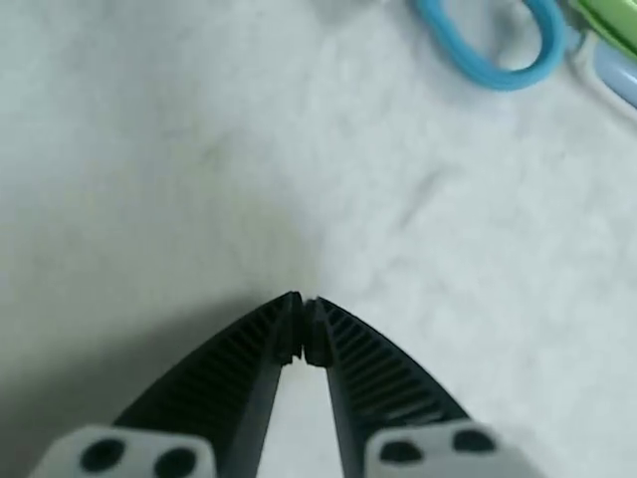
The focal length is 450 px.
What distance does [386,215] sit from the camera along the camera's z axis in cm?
14.5

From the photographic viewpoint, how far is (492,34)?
0.154 m

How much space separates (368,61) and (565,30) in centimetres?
7.2

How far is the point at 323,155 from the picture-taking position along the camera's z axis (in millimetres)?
143

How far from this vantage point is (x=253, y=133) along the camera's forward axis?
0.141 metres

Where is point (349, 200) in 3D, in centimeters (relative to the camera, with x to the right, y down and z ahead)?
(0.7, -1.2, 14.3)

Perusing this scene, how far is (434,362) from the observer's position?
14.2cm

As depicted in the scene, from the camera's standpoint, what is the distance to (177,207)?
0.136m

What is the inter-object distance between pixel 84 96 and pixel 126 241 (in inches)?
1.79

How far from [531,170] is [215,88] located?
4.23 inches

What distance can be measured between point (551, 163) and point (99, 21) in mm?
152

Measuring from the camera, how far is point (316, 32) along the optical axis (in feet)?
0.480

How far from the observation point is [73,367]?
0.129m

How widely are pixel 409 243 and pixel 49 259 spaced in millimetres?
108

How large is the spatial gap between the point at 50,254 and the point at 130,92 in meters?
0.054

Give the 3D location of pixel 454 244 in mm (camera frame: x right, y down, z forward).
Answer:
(41, 2, 147)

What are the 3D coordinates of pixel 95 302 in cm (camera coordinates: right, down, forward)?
(-6.8, 1.8, 13.1)

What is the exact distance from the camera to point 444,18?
5.67 inches
